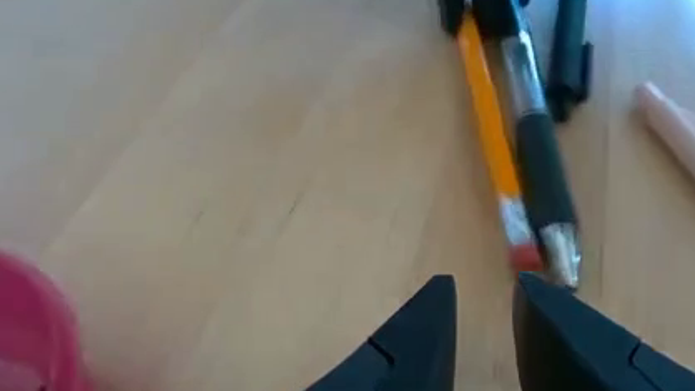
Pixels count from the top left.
So is the spot at pixel (320,346) further from the camera than 200 mm, would you say? Reply YES or NO. Answer: NO
So is the spot at pixel (328,333) further from the camera than 50 mm, would you say? Reply YES or NO. Answer: YES
So is the spot at pixel (484,19) further from the camera than 80 mm, would you say? Reply YES or NO. Answer: YES
So is the spot at pixel (597,10) further from the camera than 88 mm, would you say? Reply YES or NO. Answer: YES
So is the spot at pixel (107,32) further from the camera than 96 mm, would you say? Reply YES or NO. Answer: YES
So is the spot at pixel (474,130) further from the camera than 400 mm, would you say? Reply YES or NO. Answer: NO
How far apart are the spot at pixel (597,10) and the spot at pixel (320,346) in real space, point to point? Answer in mm. No need to be exact. Answer: 166
Depth reading at the spot at pixel (300,272)? Answer in mm. No need to be exact. Answer: 135
